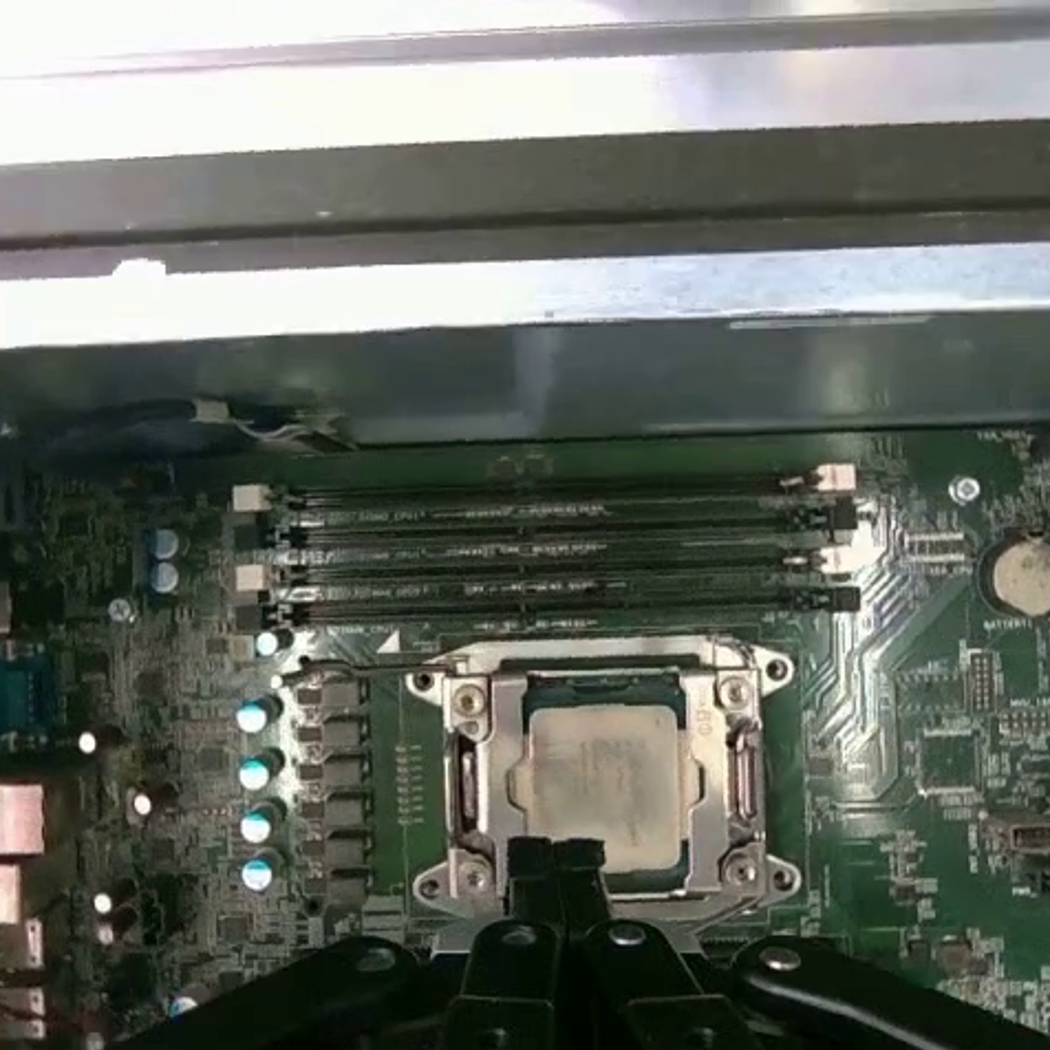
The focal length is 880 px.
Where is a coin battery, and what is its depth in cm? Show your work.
Pixel: (1024, 579)
Opposite edges: (1029, 539), (1029, 616)
Size in pixels = 616 − 539 = 77 px
True size ≈ 2.0 cm
Distance from the camera = focal length × true size ÷ size in pixels = 880 × 2.0 ÷ 77 = 22.9 cm
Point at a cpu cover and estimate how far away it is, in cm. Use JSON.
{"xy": [468, 773], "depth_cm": 23.0}
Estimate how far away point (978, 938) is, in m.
0.230
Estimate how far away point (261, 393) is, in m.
0.188
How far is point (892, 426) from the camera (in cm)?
22.8
